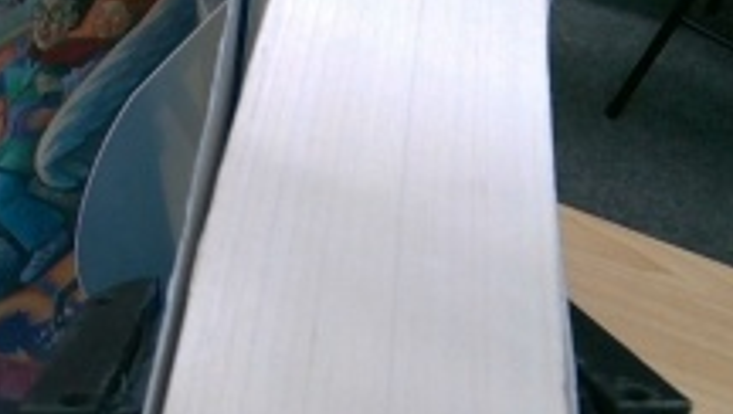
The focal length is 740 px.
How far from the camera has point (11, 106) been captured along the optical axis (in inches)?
8.08

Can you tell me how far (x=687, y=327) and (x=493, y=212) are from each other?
324mm

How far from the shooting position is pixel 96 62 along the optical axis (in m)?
0.23

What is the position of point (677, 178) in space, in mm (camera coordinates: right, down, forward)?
(536, -45, 1394)

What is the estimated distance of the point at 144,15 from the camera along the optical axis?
23.4 centimetres

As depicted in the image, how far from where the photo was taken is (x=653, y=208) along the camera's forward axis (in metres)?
1.34

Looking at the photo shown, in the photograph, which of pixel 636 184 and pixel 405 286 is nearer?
pixel 405 286

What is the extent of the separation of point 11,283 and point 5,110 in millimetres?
60

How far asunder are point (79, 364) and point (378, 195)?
37 mm

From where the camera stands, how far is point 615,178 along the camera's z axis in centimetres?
137.0

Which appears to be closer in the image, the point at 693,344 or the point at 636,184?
the point at 693,344

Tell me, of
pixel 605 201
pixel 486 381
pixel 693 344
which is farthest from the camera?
pixel 605 201

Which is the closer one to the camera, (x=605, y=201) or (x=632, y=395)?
(x=632, y=395)

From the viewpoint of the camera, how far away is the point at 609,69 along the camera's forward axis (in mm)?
1553

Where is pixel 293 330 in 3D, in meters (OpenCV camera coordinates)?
(-0.007, 0.012, 0.070)

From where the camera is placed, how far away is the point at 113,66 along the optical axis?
0.769ft

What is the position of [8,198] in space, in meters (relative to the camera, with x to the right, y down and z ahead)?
(-0.110, -0.003, 0.216)

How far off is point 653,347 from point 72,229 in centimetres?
26.5

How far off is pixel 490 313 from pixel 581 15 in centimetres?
167.9

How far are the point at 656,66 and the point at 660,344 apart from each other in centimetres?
134.0

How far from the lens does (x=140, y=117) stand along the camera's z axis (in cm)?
20.3

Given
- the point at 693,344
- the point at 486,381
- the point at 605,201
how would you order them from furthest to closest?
the point at 605,201, the point at 693,344, the point at 486,381

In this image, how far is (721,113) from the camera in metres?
1.52
